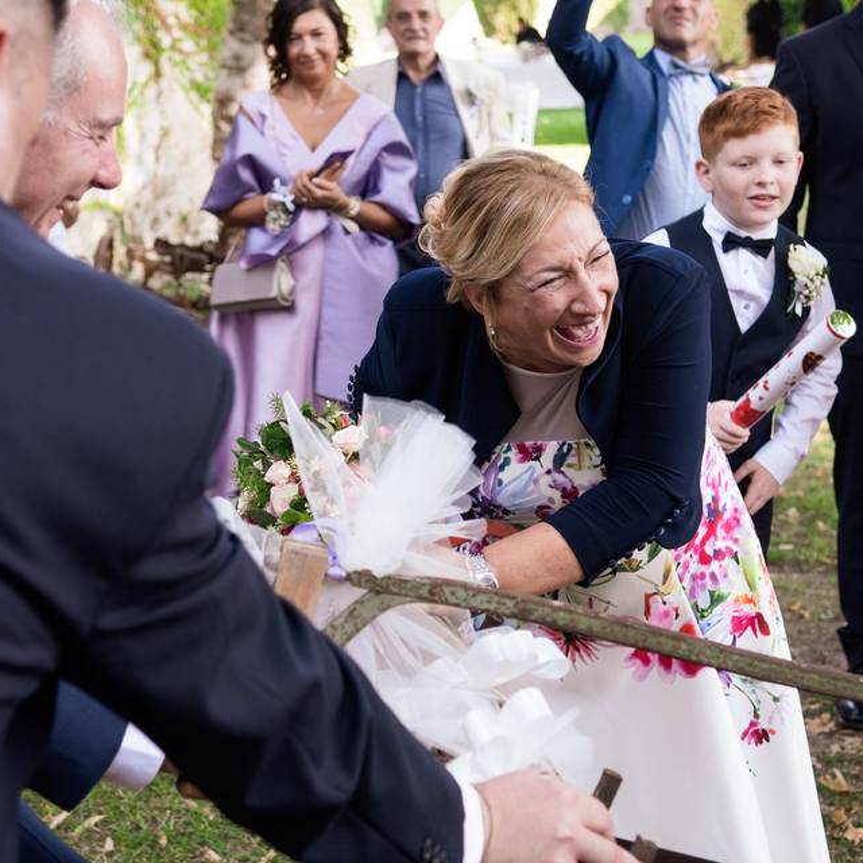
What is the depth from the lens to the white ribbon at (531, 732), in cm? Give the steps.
Opposite edges: (448, 763), (596, 771)
Physical size across the view ≈ 18.8 cm
Size in the image = sqrt((596 - 448)^2 + (771 - 763)^2) = 148 px
Focal length ≈ 1590 px
Depth = focal length * physical size / size in the image = 1590 * 18.8 / 148 = 202.0 cm
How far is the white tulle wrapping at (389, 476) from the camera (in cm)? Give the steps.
Opposite edges: (298, 474), (477, 476)
Physical size across the view ≈ 28.6 cm
Size in the image = sqrt((477 - 298)^2 + (476 - 474)^2) = 179 px
Depth = focal length * physical size / size in the image = 1590 * 28.6 / 179 = 254.0 cm
